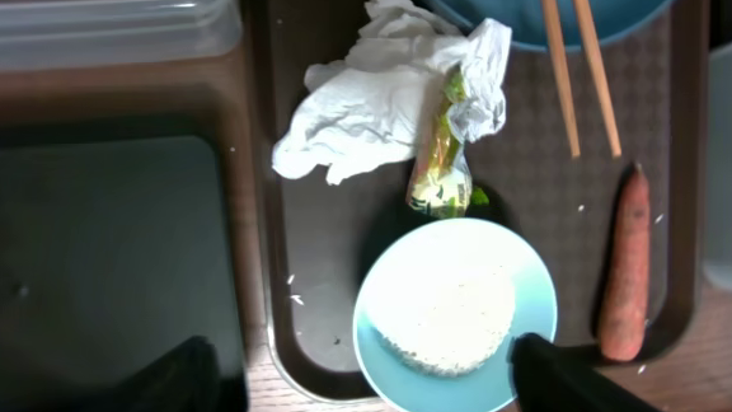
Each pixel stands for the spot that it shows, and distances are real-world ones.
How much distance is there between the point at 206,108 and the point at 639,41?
291mm

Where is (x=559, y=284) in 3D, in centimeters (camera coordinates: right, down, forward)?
(13.6, 5.5, 29.0)

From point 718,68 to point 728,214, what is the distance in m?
0.100

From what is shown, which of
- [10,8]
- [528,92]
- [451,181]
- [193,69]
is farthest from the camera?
[528,92]

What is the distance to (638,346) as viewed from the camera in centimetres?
27.5

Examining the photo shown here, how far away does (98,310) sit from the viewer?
24.9cm

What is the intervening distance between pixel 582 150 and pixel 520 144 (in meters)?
0.046

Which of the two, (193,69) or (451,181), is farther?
(193,69)

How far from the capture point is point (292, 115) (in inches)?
10.05

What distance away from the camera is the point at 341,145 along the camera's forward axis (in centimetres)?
24.4

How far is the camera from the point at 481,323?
0.889ft

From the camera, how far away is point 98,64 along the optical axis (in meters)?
0.236

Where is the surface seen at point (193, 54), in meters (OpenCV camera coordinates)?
(-0.101, -0.089, 0.240)

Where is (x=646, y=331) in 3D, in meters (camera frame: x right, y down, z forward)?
(0.206, 0.092, 0.302)

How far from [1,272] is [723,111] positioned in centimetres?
47.2

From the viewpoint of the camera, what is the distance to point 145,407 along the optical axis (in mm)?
65

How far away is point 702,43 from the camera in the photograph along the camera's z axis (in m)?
0.282

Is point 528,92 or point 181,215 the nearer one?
point 181,215

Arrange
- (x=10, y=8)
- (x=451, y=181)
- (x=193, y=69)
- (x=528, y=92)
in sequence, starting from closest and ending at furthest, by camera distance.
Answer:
(x=10, y=8), (x=451, y=181), (x=193, y=69), (x=528, y=92)

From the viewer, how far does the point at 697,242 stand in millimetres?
289

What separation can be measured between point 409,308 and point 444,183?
89mm

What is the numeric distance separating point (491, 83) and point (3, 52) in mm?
248

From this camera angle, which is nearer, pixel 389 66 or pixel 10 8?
pixel 10 8
